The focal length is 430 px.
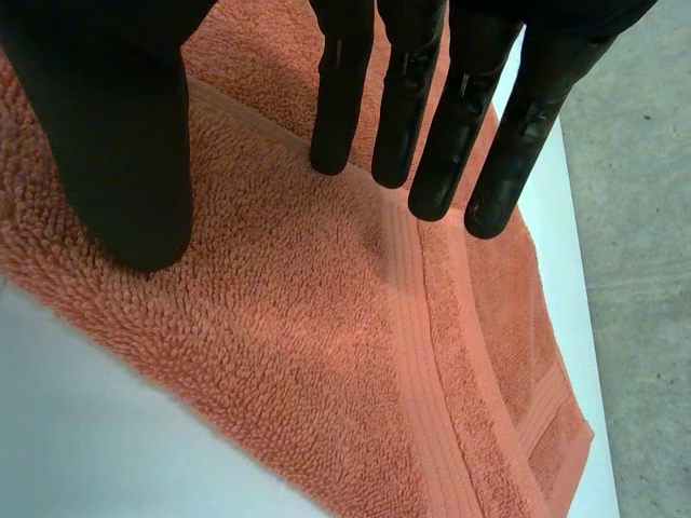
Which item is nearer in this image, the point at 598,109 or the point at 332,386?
the point at 332,386

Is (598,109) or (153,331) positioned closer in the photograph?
(153,331)

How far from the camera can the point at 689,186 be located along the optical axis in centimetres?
48.1

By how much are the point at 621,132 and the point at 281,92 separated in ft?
1.851

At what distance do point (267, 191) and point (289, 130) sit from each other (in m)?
0.030

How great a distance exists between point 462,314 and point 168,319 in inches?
6.00

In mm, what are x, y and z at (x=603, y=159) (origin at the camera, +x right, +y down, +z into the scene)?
(345, -127, 557)

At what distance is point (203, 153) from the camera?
12.5cm

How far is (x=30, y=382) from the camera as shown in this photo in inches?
3.30

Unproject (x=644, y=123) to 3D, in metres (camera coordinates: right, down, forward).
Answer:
(0.386, -0.168, 0.537)

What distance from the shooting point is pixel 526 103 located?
4.40 inches

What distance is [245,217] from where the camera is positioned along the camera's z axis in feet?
0.432

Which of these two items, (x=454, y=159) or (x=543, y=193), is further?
(x=543, y=193)

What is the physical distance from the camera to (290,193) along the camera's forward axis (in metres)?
0.148

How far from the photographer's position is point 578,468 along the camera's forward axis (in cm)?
30.3

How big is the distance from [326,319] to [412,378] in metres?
0.051

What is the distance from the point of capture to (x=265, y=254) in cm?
13.4
